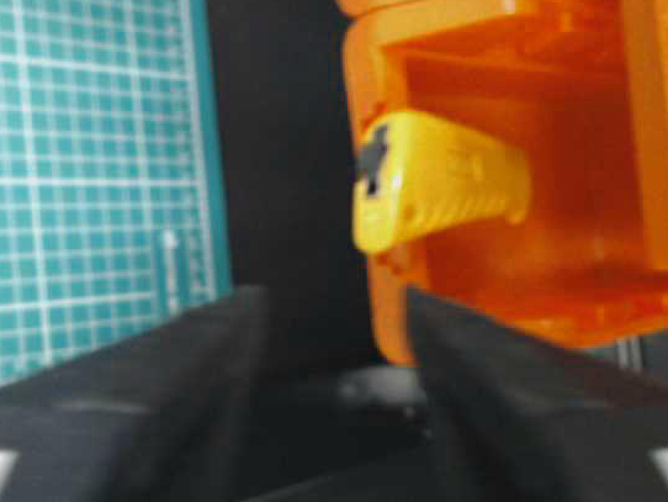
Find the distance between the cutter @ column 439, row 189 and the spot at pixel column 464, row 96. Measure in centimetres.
~9.5 cm
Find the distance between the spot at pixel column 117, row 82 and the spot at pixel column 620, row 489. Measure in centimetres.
~32.3 cm
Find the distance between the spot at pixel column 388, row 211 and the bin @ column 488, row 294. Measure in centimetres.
~11.4 cm
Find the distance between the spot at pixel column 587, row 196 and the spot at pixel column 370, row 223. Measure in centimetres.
~18.3 cm
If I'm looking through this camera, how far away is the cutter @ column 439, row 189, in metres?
~0.224 m
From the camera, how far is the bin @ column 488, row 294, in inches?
~11.9 in
